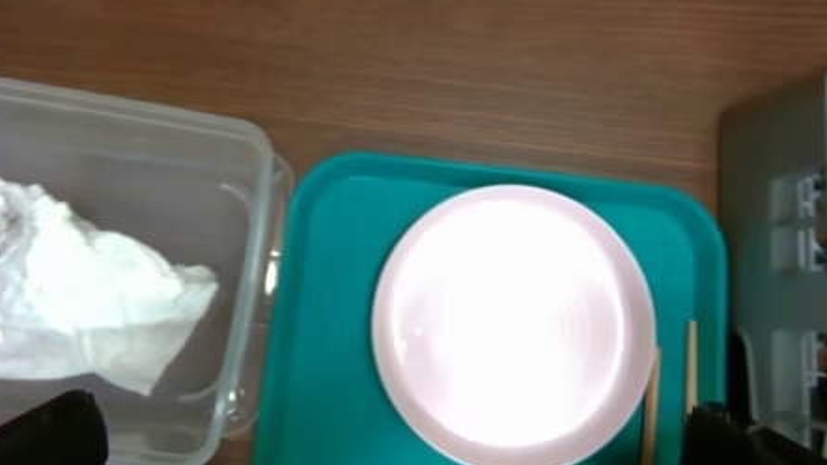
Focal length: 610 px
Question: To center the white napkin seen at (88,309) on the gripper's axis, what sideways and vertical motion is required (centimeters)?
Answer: left 18.8 and down 14.5

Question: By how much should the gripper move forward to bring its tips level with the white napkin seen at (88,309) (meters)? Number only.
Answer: 0.234

